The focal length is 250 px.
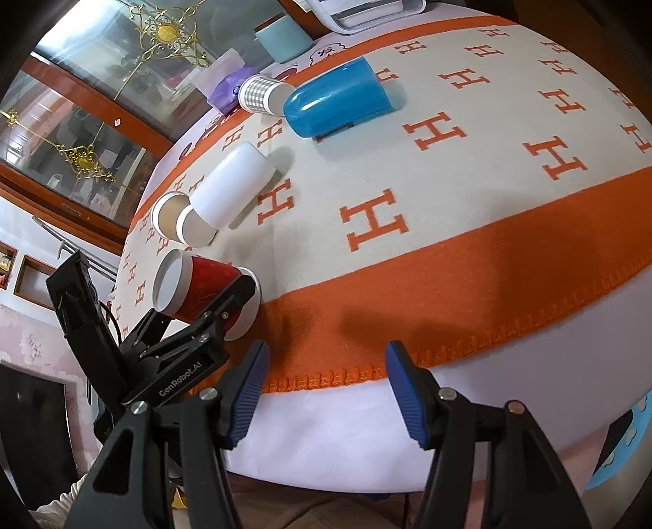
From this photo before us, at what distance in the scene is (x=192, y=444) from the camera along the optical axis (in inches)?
1.96

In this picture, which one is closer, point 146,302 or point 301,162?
point 301,162

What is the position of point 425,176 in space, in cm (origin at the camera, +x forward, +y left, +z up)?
(17.1, -7.7, 8.0)

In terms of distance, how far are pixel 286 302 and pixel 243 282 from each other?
1.53 inches

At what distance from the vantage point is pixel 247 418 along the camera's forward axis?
0.262 ft

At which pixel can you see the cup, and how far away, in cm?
(200, 289), 16.6 cm

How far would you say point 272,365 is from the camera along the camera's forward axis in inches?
7.29

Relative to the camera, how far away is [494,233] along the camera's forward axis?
134mm

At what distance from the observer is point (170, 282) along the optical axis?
0.163m

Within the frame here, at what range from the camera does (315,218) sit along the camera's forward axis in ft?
0.689

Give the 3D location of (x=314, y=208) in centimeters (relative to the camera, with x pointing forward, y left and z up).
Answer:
(21.5, 1.1, 6.3)

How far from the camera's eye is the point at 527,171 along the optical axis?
0.128 metres

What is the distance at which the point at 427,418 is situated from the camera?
0.219 ft

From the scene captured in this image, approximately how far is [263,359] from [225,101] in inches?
23.23

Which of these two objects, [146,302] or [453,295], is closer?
[453,295]

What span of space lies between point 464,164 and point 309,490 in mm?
280

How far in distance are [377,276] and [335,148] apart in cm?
14.8

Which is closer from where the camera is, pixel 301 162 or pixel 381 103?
pixel 381 103
